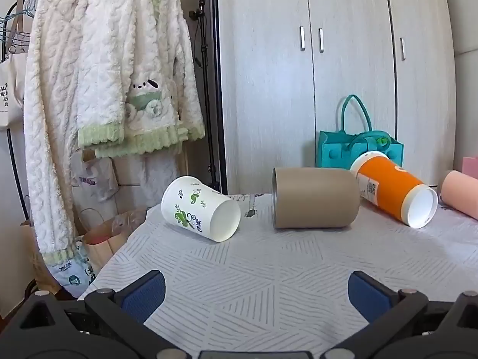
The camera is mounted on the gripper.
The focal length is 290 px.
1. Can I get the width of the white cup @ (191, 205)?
5.5 centimetres.
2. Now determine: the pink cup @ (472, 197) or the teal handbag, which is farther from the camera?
The teal handbag.
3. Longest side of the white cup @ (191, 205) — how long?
9.9 centimetres.
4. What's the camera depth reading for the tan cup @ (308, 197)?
32.7 centimetres.
